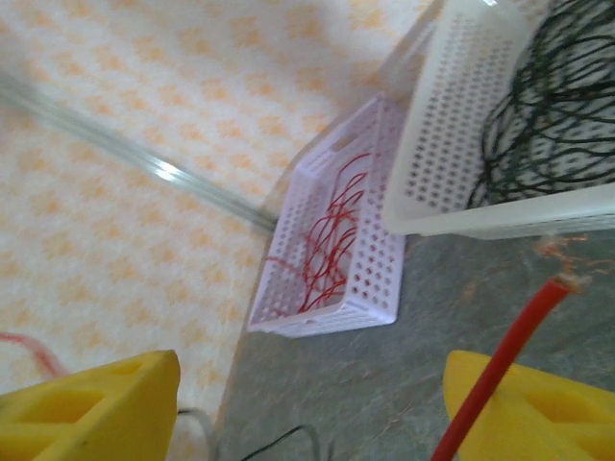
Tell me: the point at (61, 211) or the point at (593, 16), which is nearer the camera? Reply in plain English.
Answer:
That would be the point at (593, 16).
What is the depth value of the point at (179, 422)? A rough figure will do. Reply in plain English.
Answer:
That's 29 inches.
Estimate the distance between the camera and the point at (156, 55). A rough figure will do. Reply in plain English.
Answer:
25 inches from the camera.
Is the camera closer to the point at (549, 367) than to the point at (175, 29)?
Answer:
yes
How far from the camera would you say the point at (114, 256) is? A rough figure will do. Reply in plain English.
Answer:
About 31 inches from the camera.
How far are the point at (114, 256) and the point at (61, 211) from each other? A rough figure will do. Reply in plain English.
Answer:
Around 5 inches, point to point.
